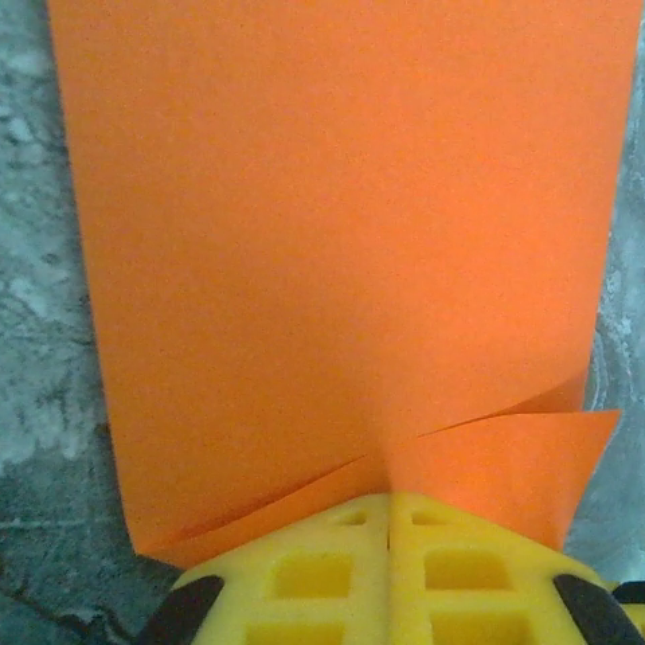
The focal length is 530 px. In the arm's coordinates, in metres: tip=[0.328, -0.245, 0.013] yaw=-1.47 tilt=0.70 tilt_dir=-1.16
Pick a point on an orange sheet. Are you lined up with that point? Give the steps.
Orange sheet: pixel (343, 243)
Going straight down, the gripper lands at: (381, 520)
Gap right in the picture ≈ -0.008 m
Gap up in the picture ≈ 0.049 m
Picture right, in the arm's axes = (cos(yaw), sin(yaw)) = (cos(-1.47), sin(-1.47)) = (0.101, -0.995)
Picture up, in the arm's axes = (-sin(yaw), cos(yaw)) = (0.995, 0.101)
Move = gap right × picture right + gap up × picture up = -0.008 × (0.101, -0.995) + 0.049 × (0.995, 0.101) = (0.048, 0.013) m
New position = tip + move = (0.328, -0.245) + (0.048, 0.013) = (0.376, -0.232) m
Distance to move = √(0.048² + 0.013²) = 0.050 m
Lined up (within 0.02 m)? 0.050 ≥ 0.02, so no
